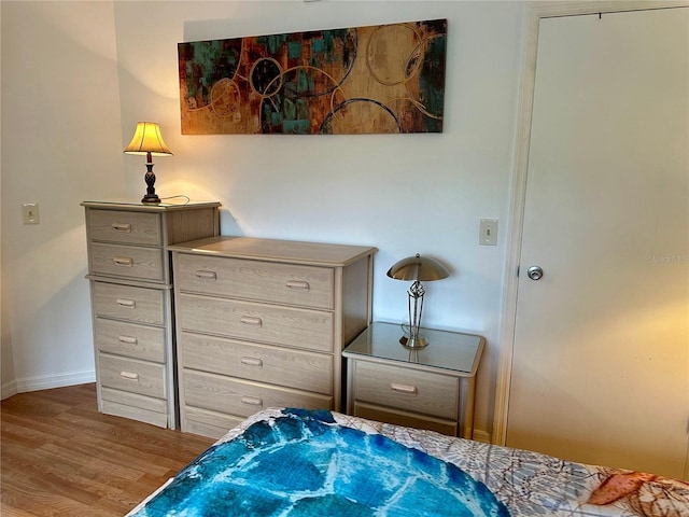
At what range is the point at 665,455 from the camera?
211cm

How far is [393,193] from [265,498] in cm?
161

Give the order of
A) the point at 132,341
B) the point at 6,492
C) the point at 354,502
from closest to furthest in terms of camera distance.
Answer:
1. the point at 354,502
2. the point at 6,492
3. the point at 132,341

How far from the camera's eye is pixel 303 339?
7.22ft

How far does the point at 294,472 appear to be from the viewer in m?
1.23

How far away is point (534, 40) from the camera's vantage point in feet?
6.68

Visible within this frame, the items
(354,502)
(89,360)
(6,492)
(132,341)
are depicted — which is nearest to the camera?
(354,502)

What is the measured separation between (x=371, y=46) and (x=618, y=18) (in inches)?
41.4

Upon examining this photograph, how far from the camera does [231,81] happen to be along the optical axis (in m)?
2.59

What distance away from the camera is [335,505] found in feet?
3.64

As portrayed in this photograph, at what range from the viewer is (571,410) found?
7.25ft

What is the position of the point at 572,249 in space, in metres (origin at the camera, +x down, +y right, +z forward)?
(-0.04, 1.01, 2.11)

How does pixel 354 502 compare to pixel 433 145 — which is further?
pixel 433 145

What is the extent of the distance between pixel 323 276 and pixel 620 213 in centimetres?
131

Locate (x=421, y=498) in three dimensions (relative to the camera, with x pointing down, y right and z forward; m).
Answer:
(0.58, 0.19, 1.15)

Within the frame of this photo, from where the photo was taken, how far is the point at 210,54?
261 cm

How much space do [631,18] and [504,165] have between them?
735mm

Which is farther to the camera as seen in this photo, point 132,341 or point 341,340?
point 132,341

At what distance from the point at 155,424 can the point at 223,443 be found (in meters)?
1.44

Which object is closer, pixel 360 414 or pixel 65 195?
pixel 360 414

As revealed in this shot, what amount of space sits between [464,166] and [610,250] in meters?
0.74

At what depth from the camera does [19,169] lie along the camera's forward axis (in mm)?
2715

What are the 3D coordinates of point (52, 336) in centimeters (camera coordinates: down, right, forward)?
(49, -183, 296)
